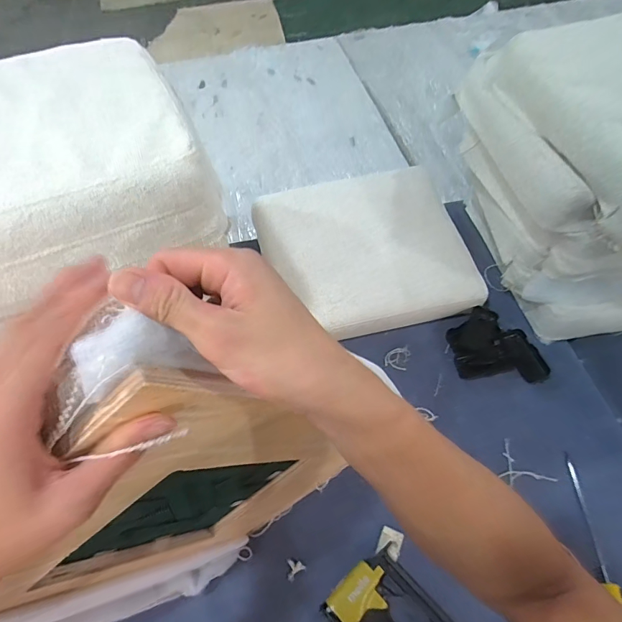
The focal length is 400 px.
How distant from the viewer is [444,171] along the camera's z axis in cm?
132.3

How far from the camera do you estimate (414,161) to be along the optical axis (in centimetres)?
137.4

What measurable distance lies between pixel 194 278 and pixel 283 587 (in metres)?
0.621

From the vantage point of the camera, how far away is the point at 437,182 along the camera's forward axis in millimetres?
1315

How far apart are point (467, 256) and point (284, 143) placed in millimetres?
852

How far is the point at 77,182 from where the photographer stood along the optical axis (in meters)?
0.412

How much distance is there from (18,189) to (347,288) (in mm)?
579

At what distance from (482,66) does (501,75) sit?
0.083 m

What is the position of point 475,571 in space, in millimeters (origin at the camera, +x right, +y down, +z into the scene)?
(118, 186, 289)

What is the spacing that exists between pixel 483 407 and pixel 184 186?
65.8 centimetres

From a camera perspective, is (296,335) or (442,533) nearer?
(296,335)

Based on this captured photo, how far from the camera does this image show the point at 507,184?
2.590 ft

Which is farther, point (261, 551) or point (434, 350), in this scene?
point (434, 350)

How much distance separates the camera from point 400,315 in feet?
2.741

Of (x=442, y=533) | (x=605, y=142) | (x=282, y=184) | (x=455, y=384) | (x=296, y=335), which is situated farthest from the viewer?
(x=282, y=184)

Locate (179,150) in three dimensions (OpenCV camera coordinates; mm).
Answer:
(-143, -174, 437)

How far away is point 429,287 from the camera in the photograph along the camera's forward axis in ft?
2.817

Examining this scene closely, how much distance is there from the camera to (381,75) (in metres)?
1.715

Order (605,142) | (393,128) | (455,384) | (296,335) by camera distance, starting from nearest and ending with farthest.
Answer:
(296,335) < (605,142) < (455,384) < (393,128)

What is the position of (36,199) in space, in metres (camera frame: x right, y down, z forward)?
(-0.271, -0.110, 0.399)

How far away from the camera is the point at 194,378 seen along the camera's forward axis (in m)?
0.240

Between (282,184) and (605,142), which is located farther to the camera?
(282,184)

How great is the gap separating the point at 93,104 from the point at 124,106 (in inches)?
1.73
